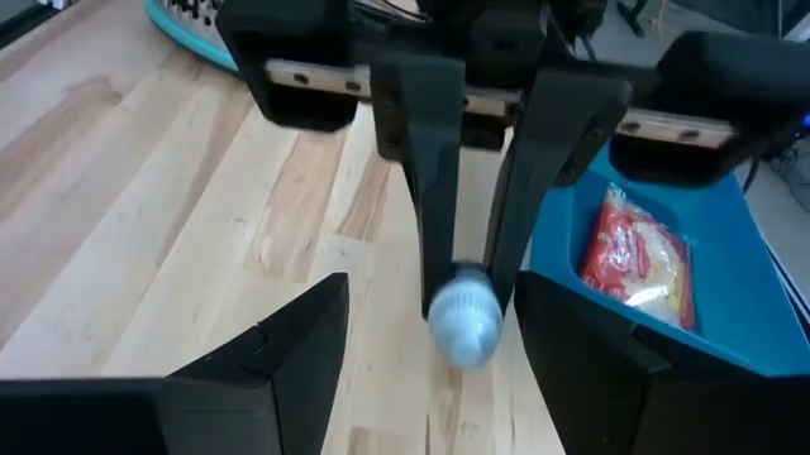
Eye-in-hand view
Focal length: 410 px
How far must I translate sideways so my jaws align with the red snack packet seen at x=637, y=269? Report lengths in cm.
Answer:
right: 18.7 cm
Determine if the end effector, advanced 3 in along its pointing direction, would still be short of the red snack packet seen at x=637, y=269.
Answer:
yes
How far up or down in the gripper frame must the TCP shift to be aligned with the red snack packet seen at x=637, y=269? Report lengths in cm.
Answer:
down: 10.2 cm
